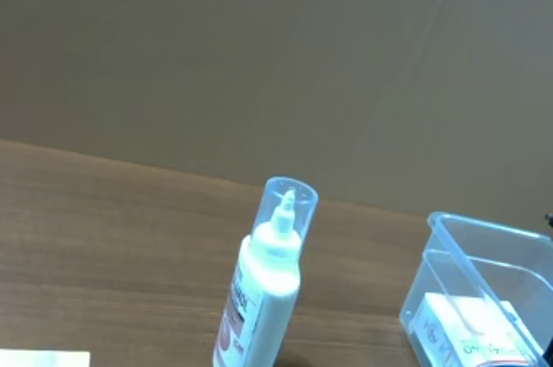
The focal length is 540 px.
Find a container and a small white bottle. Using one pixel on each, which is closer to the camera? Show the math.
Container: at (490, 262), depth ~ 46.1 cm
Small white bottle: at (267, 278), depth ~ 28.8 cm
Depths: 28.8 < 46.1
Closer: small white bottle
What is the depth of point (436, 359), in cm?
39.1
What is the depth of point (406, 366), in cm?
41.3
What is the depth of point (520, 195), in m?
0.686
